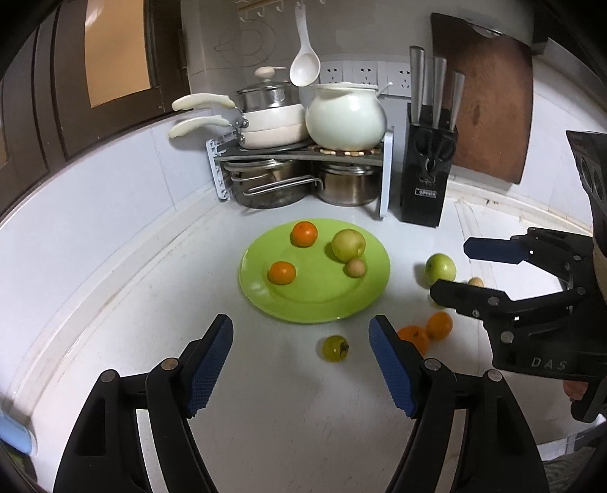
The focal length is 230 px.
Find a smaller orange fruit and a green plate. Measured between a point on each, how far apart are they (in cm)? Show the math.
Smaller orange fruit: at (281, 272), depth: about 31.2 cm
Green plate: at (321, 293), depth: about 30.7 cm
Offset in the image plane: about 6.0 cm
Depth offset = 31.2 - 30.7 = 0.5 cm
Straight-line distance = sqrt(offset in the image plane^2 + depth offset^2) = sqrt(6.0^2 + 0.5^2) = 6.0 cm
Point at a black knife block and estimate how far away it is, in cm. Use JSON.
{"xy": [422, 185], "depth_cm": 37.8}
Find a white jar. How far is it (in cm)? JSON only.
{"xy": [344, 115], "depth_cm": 33.1}
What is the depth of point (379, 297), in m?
0.297
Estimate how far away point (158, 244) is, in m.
0.420
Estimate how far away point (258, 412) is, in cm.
19.5
